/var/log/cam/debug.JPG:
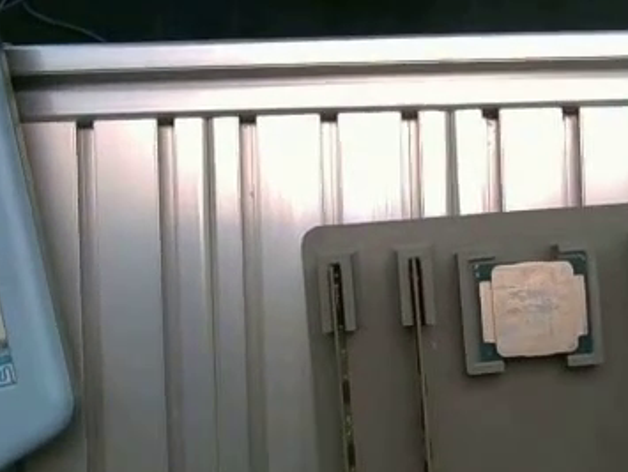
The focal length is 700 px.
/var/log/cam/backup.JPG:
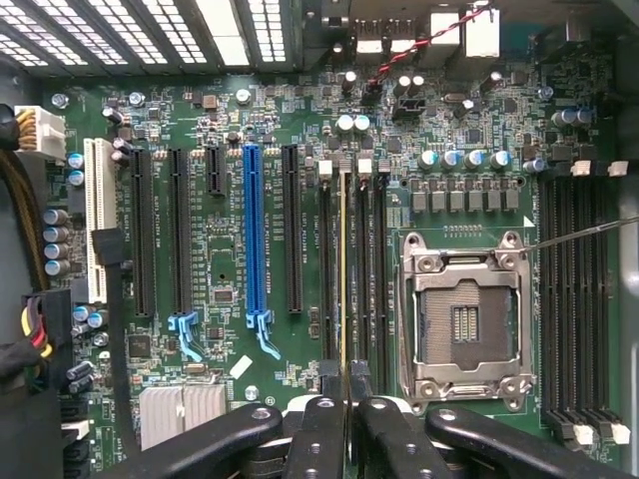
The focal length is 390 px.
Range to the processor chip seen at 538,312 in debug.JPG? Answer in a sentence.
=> The processor chip seen at 538,312 in debug.JPG has a depth from the camera of 12.3 inches.
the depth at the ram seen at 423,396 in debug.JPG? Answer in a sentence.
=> The z-distance from the camera to the ram seen at 423,396 in debug.JPG is 12.7 inches.
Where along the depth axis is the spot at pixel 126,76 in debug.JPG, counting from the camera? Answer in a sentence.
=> The spot at pixel 126,76 in debug.JPG has a depth from the camera of 14.2 inches.
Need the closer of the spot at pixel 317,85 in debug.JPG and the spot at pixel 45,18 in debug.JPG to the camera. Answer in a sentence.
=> Looking at the spot at pixel 317,85 in debug.JPG and the spot at pixel 45,18 in debug.JPG, the camera sits closer to the spot at pixel 317,85 in debug.JPG.
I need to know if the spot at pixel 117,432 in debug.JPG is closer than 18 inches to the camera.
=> Yes
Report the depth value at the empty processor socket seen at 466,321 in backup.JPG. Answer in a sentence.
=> The photo places the empty processor socket seen at 466,321 in backup.JPG at a depth of 8.7 inches.
